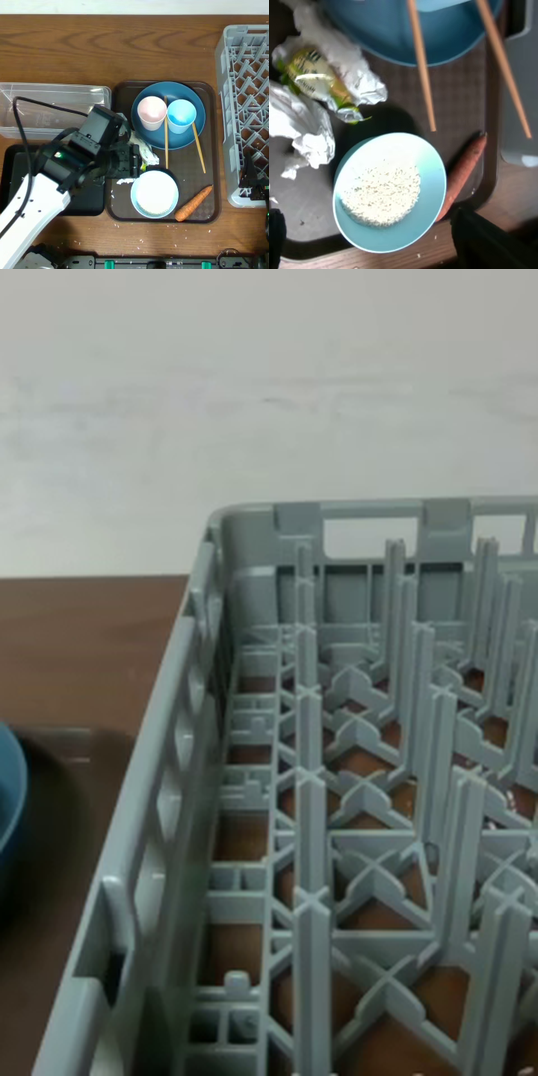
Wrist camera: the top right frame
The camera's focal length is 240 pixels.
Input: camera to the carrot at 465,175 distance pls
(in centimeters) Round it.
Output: 31 cm
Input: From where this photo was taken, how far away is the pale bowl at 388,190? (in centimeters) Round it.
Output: 27 cm
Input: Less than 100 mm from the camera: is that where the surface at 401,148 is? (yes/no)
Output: no
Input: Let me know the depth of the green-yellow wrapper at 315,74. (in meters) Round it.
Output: 0.18 m
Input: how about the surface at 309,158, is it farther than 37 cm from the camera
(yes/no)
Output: no
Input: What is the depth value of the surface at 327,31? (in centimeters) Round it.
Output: 19 cm
